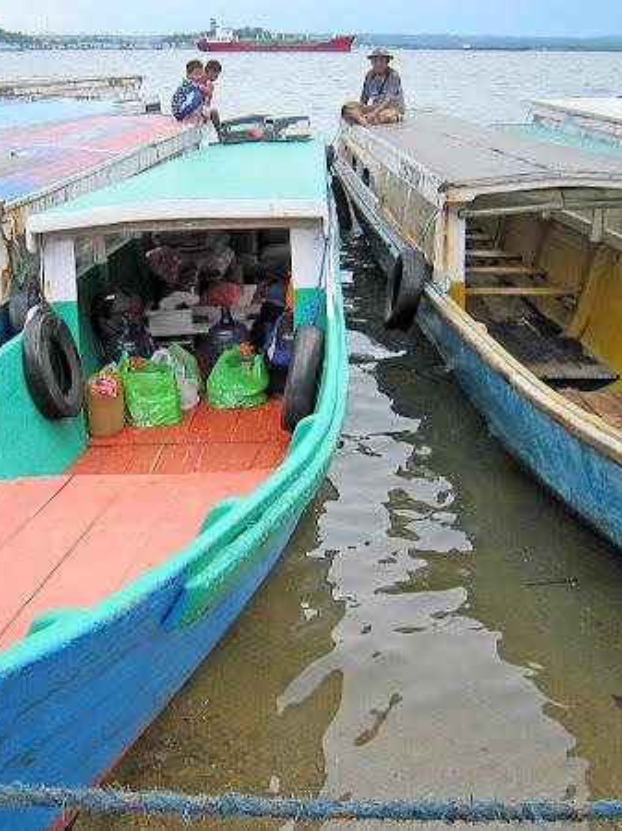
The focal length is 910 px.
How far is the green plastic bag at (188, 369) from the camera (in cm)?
657.8
